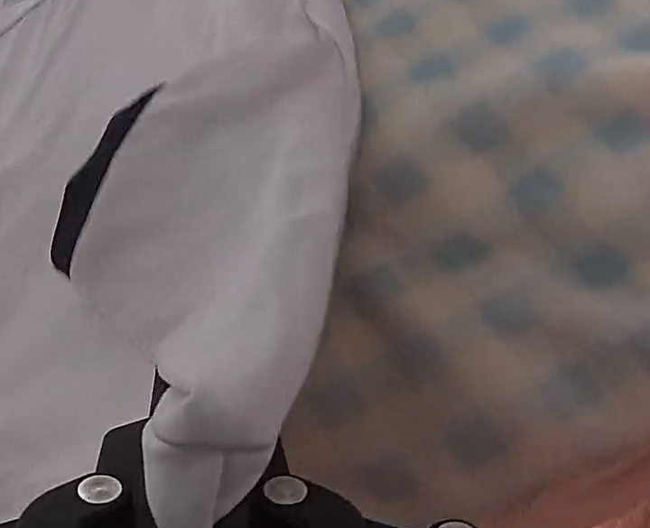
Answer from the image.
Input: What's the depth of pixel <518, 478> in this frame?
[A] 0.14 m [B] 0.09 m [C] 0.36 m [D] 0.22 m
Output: A
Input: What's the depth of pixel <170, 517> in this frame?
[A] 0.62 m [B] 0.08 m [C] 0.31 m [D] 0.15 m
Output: B
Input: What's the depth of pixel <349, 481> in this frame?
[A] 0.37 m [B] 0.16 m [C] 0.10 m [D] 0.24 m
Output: B
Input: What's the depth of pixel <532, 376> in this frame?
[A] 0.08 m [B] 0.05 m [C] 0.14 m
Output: C
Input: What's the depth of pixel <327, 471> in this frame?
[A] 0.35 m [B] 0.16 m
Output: B
